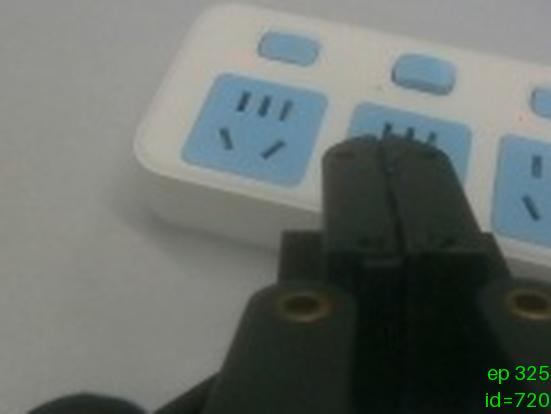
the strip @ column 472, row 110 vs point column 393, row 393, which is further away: the strip @ column 472, row 110
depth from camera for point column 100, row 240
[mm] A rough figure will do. ~209 mm
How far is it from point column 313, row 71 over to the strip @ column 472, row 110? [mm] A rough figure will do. ~48 mm
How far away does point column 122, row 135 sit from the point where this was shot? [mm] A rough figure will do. ~230 mm
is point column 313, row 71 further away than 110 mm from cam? yes
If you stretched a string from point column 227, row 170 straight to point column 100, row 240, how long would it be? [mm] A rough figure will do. ~49 mm
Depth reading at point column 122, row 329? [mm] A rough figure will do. ~195 mm
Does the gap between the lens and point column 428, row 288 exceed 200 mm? no
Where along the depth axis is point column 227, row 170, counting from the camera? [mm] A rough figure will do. ~186 mm
